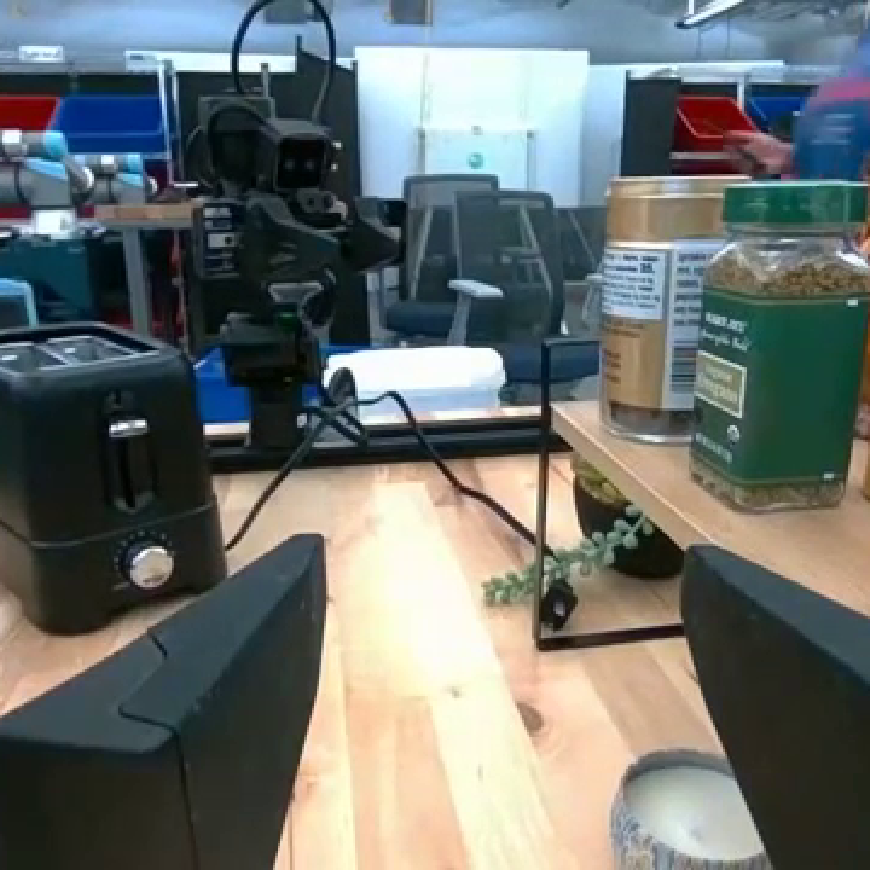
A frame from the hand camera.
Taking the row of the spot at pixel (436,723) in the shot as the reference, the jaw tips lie above it.
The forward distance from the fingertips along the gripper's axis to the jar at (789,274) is 15 centimetres.
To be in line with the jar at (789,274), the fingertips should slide 10 centimetres to the right.
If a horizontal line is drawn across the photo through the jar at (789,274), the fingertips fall below it.
